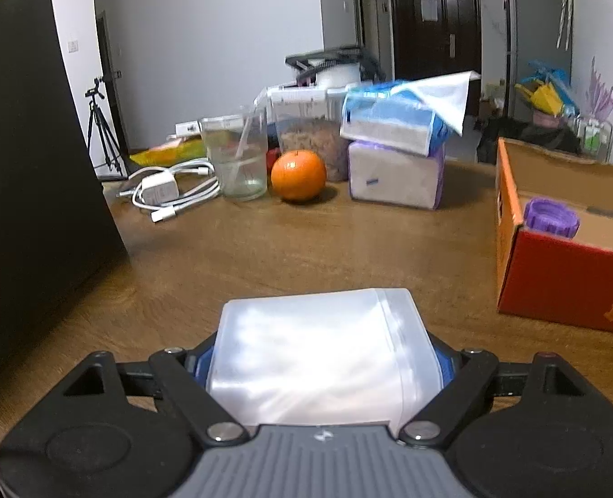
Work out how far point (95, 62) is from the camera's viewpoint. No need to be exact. 76 in
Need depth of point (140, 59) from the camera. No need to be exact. 117 in
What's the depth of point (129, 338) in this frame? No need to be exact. 9 in
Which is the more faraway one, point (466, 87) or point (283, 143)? Point (283, 143)
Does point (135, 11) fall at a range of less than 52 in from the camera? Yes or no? No
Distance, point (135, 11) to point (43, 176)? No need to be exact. 152 in
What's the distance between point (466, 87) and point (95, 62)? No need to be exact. 108 in
